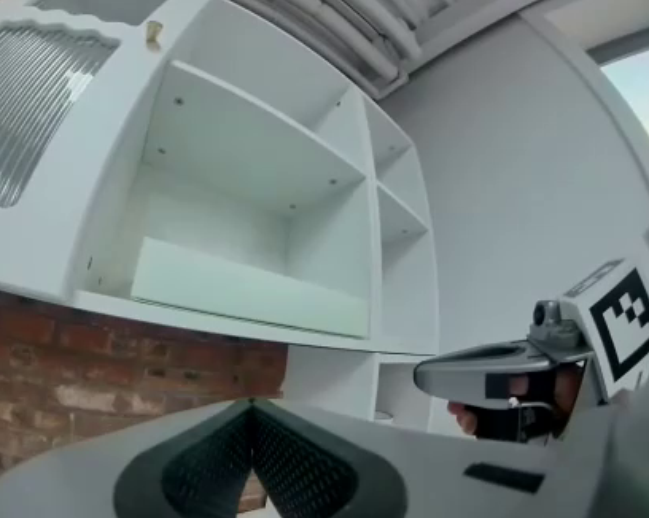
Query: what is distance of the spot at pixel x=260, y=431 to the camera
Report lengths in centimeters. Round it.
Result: Depth: 8 cm.
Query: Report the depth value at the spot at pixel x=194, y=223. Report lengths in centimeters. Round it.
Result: That's 45 cm.
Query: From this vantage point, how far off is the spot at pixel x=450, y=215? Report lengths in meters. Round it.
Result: The camera is 1.02 m from the spot at pixel x=450, y=215.
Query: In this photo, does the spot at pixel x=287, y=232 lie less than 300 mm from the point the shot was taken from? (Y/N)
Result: N
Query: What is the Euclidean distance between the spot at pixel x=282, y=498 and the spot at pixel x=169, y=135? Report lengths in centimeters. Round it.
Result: ~49 cm
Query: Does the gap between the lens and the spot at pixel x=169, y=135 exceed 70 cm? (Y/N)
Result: N
